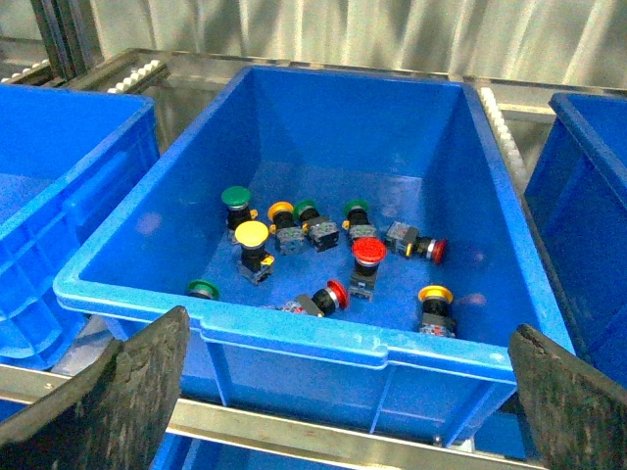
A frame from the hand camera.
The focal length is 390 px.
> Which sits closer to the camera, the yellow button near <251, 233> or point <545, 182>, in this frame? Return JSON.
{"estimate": "yellow button near <251, 233>"}
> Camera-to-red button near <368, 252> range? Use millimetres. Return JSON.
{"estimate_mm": 453}
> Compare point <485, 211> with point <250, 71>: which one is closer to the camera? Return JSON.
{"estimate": "point <485, 211>"}
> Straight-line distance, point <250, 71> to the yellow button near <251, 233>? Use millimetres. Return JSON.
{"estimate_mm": 298}
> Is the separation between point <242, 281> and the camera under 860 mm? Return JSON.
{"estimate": true}
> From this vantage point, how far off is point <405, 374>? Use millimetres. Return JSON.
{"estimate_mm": 279}
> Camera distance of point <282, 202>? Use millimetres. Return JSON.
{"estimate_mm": 573}
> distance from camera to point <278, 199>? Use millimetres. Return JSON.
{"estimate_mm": 636}
